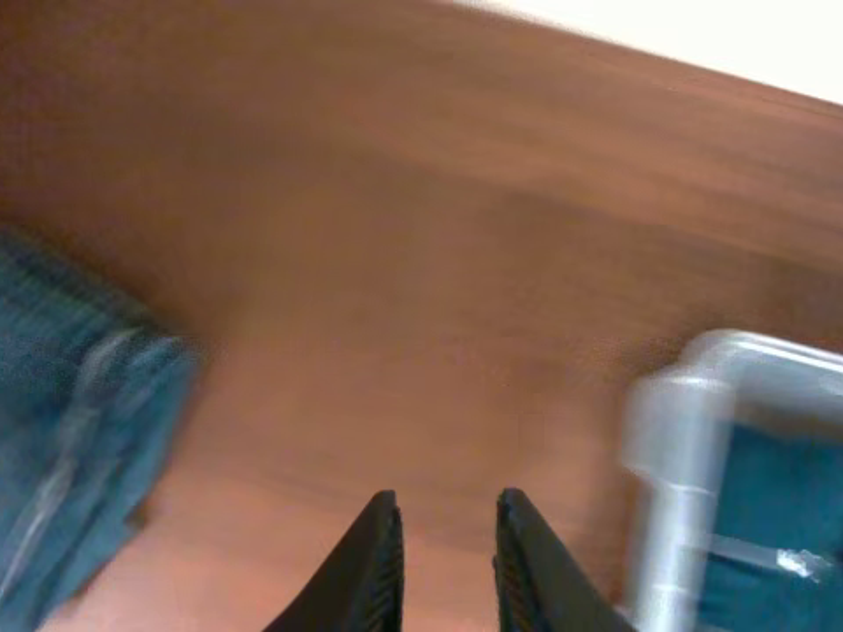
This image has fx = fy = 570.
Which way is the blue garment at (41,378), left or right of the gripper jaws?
left
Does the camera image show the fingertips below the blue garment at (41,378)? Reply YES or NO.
YES
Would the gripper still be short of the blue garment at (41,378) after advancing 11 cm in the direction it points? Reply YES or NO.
YES
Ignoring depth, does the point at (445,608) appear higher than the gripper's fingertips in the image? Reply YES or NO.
NO
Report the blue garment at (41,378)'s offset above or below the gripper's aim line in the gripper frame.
12.0 cm down
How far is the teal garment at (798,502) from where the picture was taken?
34.7 cm
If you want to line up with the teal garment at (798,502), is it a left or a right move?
right
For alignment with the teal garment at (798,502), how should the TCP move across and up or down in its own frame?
21.1 cm right; 18.3 cm down
